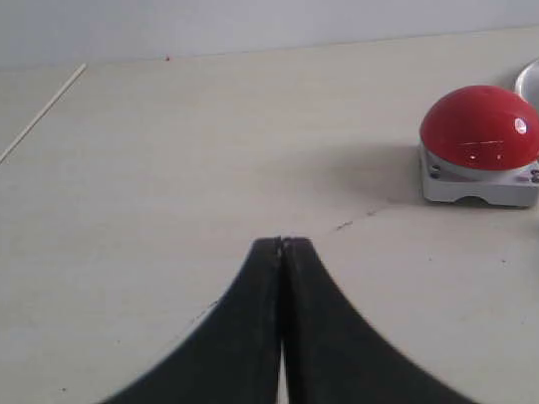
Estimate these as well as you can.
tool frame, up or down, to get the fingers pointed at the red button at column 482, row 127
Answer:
down
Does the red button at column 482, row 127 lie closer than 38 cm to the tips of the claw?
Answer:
yes
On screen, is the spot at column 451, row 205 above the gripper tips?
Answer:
yes
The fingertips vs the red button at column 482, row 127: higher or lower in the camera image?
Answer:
lower
